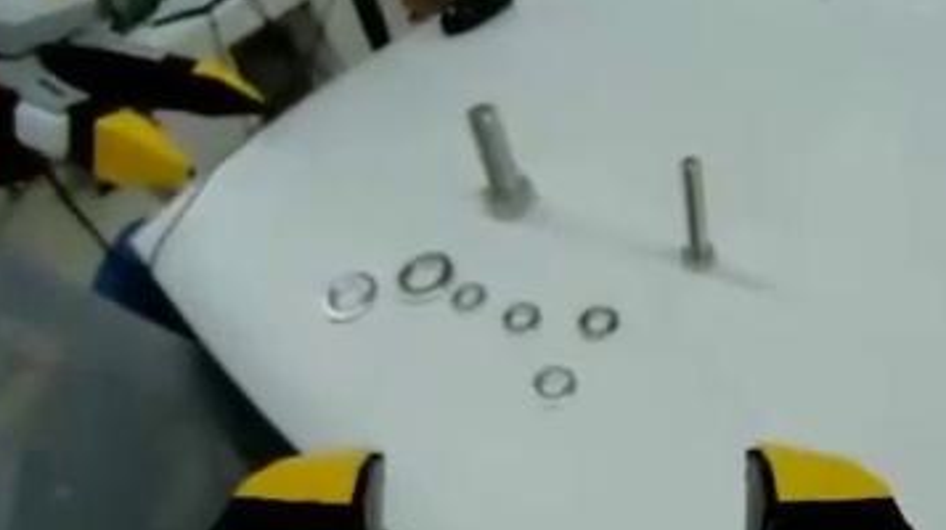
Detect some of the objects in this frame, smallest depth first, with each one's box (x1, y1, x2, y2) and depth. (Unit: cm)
metal washer: [533, 366, 578, 400], 23.9 cm
metal washer: [578, 305, 620, 342], 26.1 cm
metal bolt: [681, 156, 715, 270], 27.2 cm
metal washer: [503, 302, 543, 334], 27.5 cm
metal washer: [397, 252, 453, 302], 31.7 cm
metal washer: [323, 270, 379, 323], 31.8 cm
metal bolt: [469, 103, 535, 220], 34.0 cm

